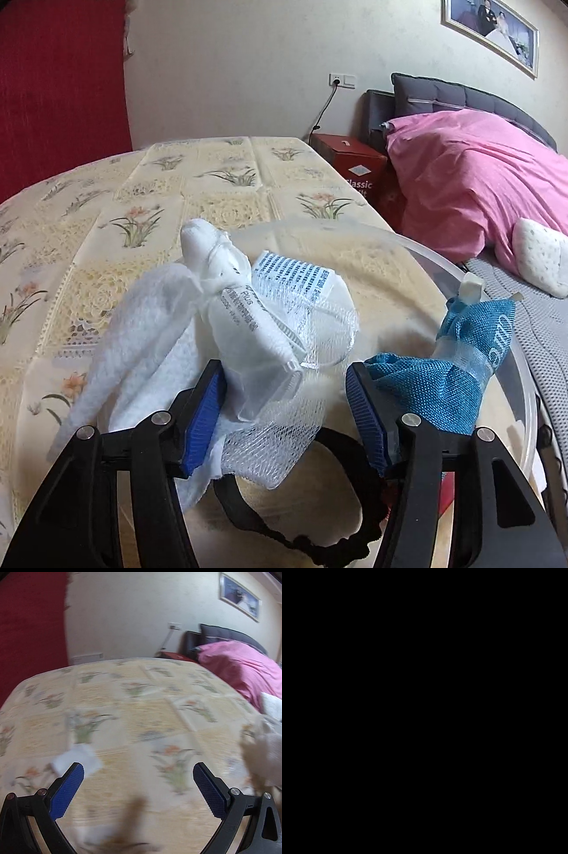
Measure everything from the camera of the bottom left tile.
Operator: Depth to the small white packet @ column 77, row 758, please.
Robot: About 6.1 in
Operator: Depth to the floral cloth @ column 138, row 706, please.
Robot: About 10.1 in
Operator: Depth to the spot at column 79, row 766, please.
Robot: About 3.8 in
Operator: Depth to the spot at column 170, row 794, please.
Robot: About 5.2 in
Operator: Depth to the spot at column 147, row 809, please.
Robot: About 4.6 in
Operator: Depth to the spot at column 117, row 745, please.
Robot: About 7.2 in
